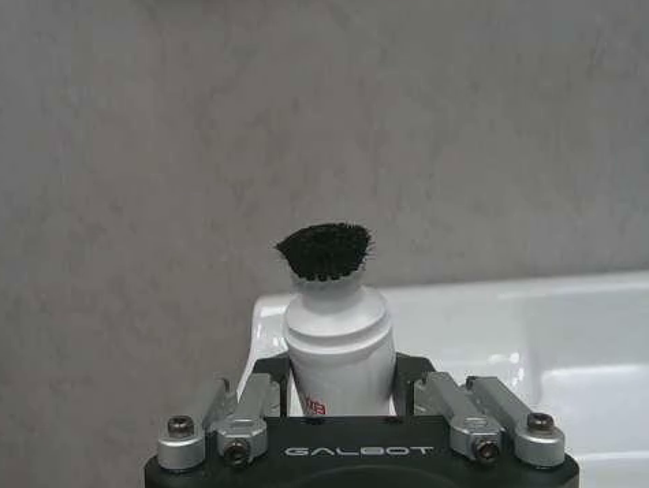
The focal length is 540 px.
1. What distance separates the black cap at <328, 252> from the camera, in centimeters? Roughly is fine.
19 centimeters
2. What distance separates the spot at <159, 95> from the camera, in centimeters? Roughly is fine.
41 centimeters
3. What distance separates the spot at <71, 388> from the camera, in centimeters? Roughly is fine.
50 centimeters
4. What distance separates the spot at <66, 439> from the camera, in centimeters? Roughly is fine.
52 centimeters
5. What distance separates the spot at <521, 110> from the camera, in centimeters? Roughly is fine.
39 centimeters
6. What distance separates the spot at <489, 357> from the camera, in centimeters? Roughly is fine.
40 centimeters
